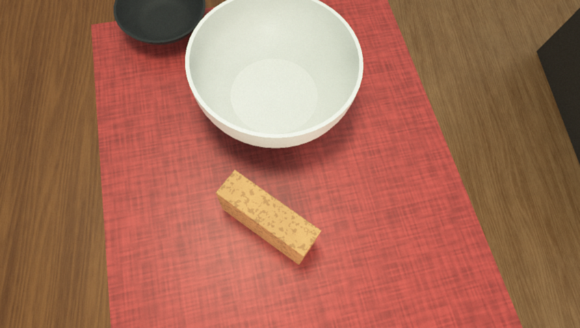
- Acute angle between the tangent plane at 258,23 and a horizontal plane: 65 deg
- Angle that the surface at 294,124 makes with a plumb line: 90 deg
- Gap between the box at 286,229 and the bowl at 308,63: 0.03m
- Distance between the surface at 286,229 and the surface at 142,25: 0.34m
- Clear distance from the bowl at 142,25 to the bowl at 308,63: 0.04m
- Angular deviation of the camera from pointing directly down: 22 deg
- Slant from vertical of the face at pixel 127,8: 39 deg
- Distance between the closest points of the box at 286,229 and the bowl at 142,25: 0.20m
